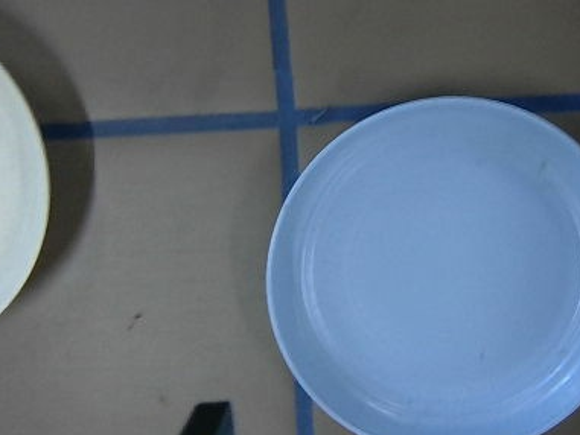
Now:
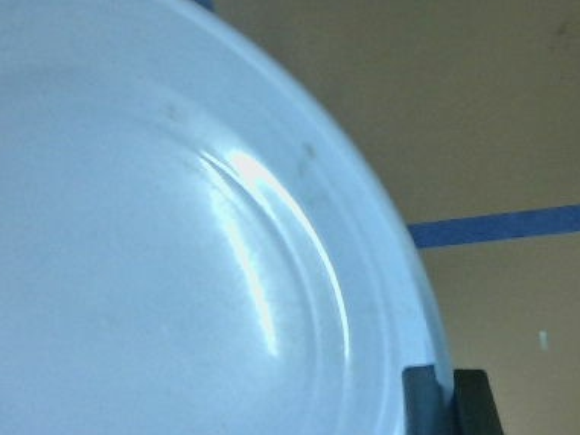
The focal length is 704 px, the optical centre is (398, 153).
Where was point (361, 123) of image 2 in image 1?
[372, 29]
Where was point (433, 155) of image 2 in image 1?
[416, 54]
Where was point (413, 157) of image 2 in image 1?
[403, 54]
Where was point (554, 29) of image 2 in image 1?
out of view
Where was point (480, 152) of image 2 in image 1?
[447, 55]
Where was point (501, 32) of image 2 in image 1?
out of view
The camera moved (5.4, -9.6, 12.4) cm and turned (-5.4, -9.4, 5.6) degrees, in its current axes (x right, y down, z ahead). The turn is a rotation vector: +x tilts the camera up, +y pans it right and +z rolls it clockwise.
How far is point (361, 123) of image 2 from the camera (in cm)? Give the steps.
Same point in image 1: (372, 29)
Lens distortion: small
With the camera's turn undone = (372, 29) rotated by (5.4, 9.4, -5.6) degrees = (473, -44)
Parallax in y = -44 - 123 = -167 px
Pixels from centre = -44 - 153 = -197 px
Depth = (focal length · move down - pixels from centre · move ahead) / parallax = (704 · (-9.6) - (-197) · 12.4) / (-167) = (-6758.4 - (-2442.8)) / (-167) = -4315.6 / (-167) = 25.8 cm
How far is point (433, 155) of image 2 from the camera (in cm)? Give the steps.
Same point in image 1: (416, 54)
Lens distortion: small
With the camera's turn undone = (416, 54) rotated by (5.4, 9.4, -5.6) degrees = (521, -24)
Parallax in y = -24 - 155 = -179 px
Pixels from centre = -24 - 153 = -177 px
Depth = (focal length · move down - pixels from centre · move ahead) / parallax = (704 · (-9.6) - (-177) · 12.4) / (-179) = (-6758.4 - (-2194.8)) / (-179) = -4563.6 / (-179) = 25.5 cm
